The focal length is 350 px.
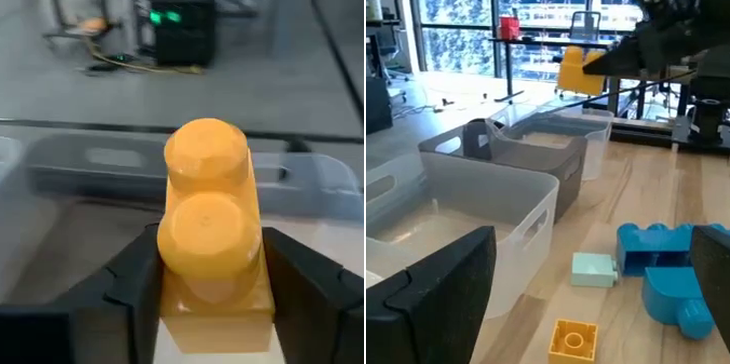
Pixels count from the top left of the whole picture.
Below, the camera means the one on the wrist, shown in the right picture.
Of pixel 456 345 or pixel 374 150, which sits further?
pixel 374 150

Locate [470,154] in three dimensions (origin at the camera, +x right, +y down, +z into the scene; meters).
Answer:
(-0.122, -0.043, 0.561)

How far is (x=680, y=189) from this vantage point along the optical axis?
0.526 meters

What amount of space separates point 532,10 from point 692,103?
430.4 centimetres

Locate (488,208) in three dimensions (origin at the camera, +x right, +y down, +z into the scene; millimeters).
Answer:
(-72, 32, 431)

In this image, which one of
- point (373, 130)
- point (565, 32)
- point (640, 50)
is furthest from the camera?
point (565, 32)

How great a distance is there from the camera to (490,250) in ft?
0.329

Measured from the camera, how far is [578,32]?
171.72 inches

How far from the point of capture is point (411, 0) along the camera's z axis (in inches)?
192.82

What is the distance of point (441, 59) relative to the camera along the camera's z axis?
16.733 feet

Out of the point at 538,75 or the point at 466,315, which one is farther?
the point at 538,75

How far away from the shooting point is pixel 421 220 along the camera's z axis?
439 millimetres

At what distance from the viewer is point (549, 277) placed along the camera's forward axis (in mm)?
348

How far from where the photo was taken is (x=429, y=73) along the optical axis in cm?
518.5

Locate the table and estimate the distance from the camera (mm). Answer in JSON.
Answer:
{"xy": [673, 200], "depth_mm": 497}

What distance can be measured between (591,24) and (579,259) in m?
4.454

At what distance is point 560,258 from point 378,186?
21.3cm

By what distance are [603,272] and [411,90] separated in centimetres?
512.9
